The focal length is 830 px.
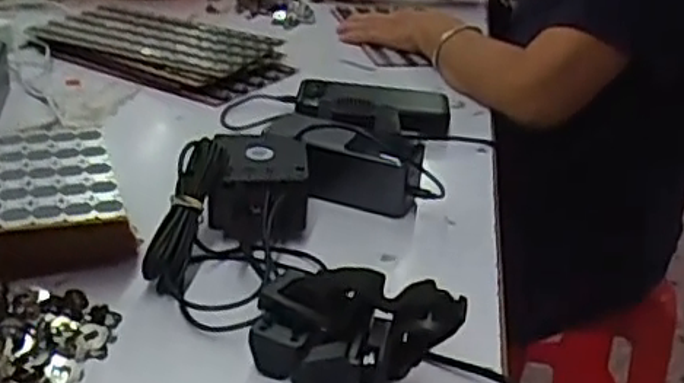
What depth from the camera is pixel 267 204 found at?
0.598 metres

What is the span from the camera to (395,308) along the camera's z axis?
1.478ft

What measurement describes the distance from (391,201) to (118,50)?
1.467 feet

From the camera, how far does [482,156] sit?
31.58 inches

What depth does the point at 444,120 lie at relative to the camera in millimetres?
819

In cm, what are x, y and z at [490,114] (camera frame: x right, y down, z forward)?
(16.4, -8.5, 91.1)

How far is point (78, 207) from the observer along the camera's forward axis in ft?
1.756

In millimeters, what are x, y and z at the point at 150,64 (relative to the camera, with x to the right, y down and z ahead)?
(-212, -140, 940)

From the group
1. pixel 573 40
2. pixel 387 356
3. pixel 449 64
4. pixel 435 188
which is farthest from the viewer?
pixel 449 64

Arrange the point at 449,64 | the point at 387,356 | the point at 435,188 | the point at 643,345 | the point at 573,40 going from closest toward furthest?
1. the point at 387,356
2. the point at 435,188
3. the point at 573,40
4. the point at 449,64
5. the point at 643,345

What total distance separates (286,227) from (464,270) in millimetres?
167

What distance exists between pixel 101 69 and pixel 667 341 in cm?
85.4

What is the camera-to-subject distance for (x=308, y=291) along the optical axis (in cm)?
47.6

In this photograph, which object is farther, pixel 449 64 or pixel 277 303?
pixel 449 64

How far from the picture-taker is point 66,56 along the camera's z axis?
0.970m

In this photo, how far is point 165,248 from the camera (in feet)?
1.822

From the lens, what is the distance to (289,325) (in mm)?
481

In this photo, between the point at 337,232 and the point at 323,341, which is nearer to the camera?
the point at 323,341

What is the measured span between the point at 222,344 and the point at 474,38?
1.858 feet

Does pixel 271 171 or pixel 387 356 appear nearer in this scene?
pixel 387 356

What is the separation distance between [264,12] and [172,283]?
2.552ft

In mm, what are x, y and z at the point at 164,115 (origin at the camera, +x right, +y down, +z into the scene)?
(-178, -76, 848)

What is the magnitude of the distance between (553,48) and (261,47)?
354 millimetres
